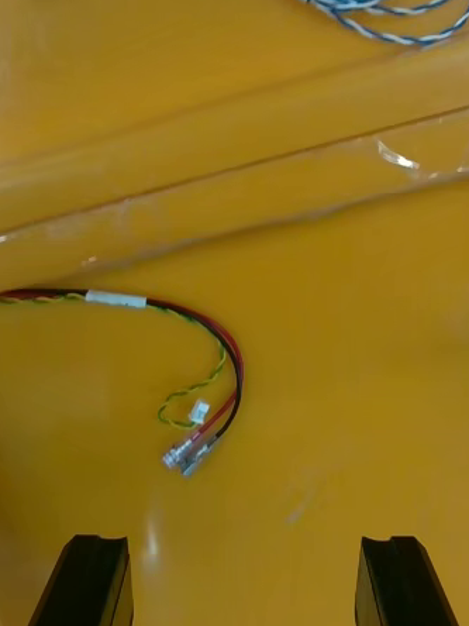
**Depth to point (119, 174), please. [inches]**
5.6 in, roughly.

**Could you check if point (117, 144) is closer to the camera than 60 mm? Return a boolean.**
False

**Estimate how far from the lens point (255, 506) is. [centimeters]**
That's 25.1 cm.

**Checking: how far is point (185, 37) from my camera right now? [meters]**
I'd estimate 0.187 m.

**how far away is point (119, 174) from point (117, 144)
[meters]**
My estimate is 0.008 m.

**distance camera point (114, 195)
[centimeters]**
Maybe 14.5 cm.

